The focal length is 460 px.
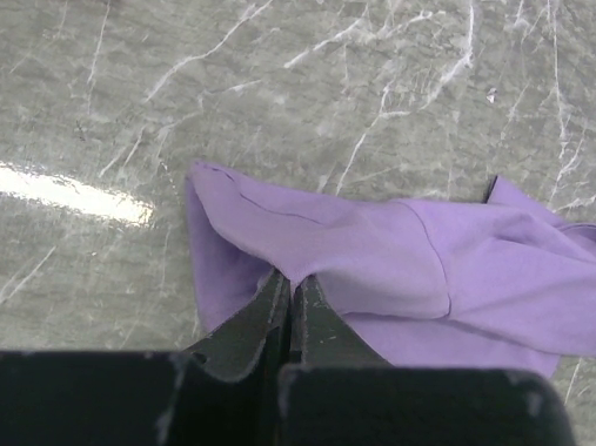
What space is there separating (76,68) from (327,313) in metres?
0.260

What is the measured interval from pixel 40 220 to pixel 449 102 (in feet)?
1.049

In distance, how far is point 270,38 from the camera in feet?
1.099

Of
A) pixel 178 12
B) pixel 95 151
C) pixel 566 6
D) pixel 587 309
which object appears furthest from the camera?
pixel 566 6

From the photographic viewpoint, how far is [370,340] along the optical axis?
0.327 meters

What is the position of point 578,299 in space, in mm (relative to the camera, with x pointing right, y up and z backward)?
(227, -62, -360)

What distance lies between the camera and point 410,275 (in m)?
0.284

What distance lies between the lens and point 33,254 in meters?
0.267

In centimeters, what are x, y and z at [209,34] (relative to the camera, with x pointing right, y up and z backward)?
(-6.1, 13.0, -31.9)

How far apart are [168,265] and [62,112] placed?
0.112 m

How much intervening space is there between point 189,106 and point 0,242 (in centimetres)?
13.8

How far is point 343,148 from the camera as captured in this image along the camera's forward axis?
34.6 cm

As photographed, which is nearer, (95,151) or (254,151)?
(95,151)

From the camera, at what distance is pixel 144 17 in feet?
0.997

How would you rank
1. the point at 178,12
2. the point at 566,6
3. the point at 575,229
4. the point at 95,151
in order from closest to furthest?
the point at 95,151
the point at 178,12
the point at 575,229
the point at 566,6

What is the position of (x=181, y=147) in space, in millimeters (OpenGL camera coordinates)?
(-76, 50, -303)

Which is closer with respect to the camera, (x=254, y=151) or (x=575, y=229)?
(x=254, y=151)

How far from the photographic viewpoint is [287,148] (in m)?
0.330

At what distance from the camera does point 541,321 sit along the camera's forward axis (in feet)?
1.150

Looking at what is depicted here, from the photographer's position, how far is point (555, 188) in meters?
0.424

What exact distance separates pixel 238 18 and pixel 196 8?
2.9cm

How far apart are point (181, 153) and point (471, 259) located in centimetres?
21.4

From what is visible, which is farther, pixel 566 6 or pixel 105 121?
pixel 566 6
